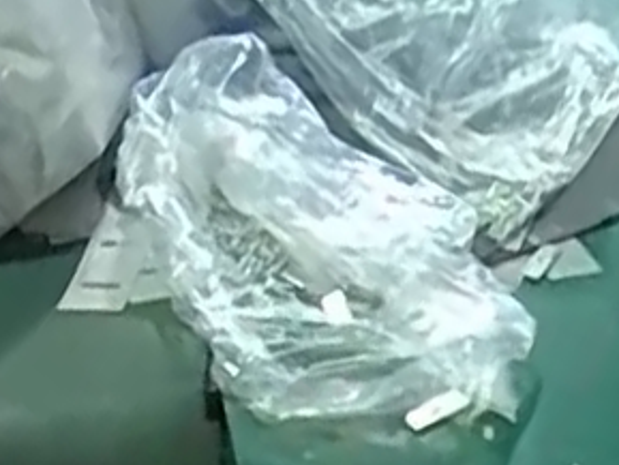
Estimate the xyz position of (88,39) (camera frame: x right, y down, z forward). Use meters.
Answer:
(-0.093, -0.081, 0.527)

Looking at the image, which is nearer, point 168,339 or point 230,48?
point 168,339

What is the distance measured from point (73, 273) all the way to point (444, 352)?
15.3cm

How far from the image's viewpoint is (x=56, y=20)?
0.526 metres

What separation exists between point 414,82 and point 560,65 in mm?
104

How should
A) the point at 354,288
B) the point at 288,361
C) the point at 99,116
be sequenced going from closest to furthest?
the point at 288,361
the point at 354,288
the point at 99,116

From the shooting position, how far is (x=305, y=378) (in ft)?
1.395

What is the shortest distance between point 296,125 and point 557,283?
12.1cm

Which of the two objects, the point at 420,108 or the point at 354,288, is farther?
the point at 420,108

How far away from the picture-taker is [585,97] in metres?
0.626

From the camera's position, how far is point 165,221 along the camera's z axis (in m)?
0.485

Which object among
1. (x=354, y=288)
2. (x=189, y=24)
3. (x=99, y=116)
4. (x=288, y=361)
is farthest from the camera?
(x=189, y=24)

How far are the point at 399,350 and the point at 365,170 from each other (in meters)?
0.101

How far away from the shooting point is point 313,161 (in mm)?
492

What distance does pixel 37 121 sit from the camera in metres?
0.496

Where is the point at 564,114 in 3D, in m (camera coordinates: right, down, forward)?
(0.123, -0.057, 0.604)

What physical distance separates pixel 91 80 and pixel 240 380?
6.70 inches

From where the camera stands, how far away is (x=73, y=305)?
1.571 ft

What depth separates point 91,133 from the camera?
52.8 centimetres

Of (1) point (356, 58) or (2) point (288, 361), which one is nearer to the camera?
(2) point (288, 361)

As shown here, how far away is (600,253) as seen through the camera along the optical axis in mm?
515

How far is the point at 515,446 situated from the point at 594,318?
0.080m

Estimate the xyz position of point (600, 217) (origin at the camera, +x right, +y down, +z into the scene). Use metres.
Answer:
(0.124, -0.006, 0.533)
